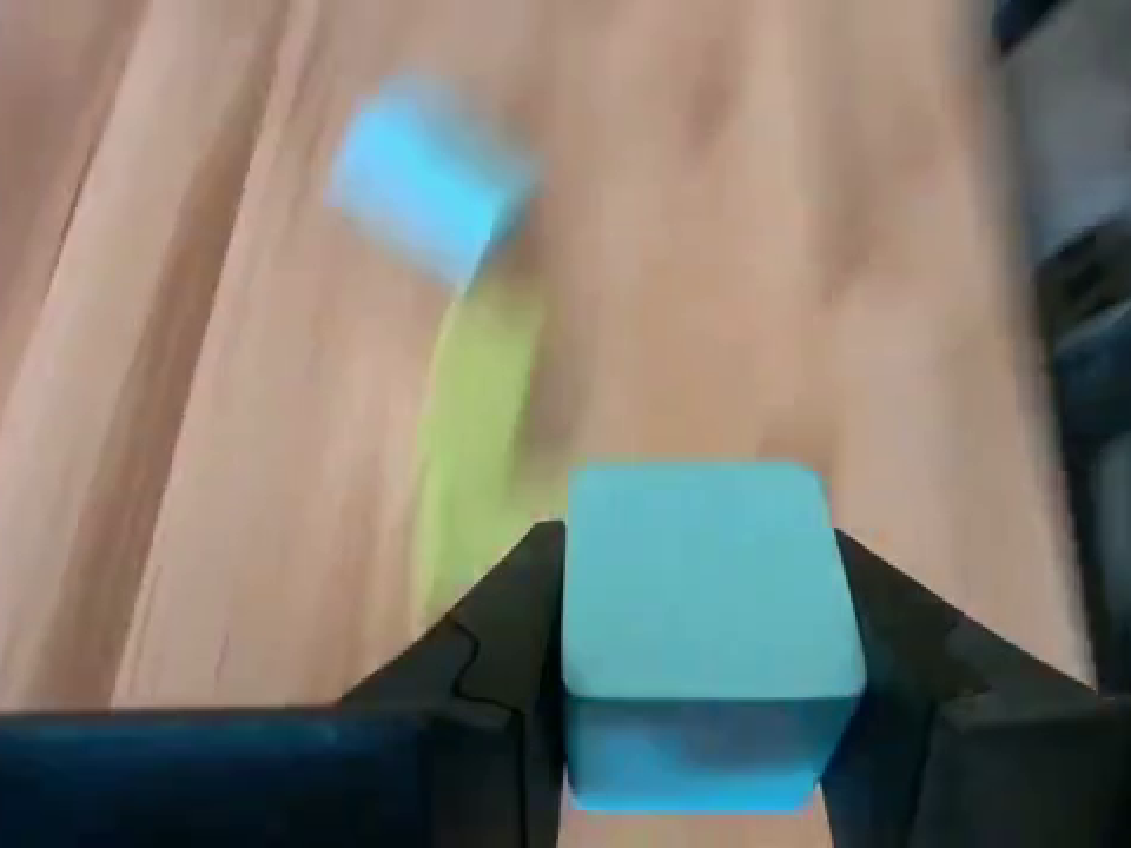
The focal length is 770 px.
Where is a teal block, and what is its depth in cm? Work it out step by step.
Location: (712, 646)
Opposite edges: (564, 637), (858, 637)
Apparent span = 858 - 564 = 294 px
Physical span ~ 3.0 cm
Depth = focal length * physical span / apparent span = 770 * 3.0 / 294 = 7.9 cm
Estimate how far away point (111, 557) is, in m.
0.21
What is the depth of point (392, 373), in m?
0.25
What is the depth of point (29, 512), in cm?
20.4
